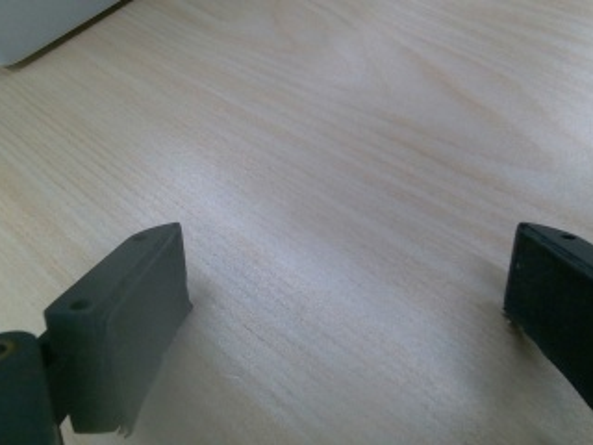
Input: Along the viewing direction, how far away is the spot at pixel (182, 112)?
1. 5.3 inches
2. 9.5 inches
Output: 1.
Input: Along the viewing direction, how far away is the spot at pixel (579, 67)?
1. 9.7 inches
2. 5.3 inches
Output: 2.
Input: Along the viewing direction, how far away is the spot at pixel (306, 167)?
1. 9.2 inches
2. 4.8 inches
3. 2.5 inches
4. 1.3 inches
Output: 2.
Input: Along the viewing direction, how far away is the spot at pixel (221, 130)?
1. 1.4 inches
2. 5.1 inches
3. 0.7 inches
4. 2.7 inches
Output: 2.
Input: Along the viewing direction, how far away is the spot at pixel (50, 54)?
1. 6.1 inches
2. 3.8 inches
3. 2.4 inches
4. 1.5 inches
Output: 1.
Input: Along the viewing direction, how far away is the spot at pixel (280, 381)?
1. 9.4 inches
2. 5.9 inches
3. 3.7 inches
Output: 3.
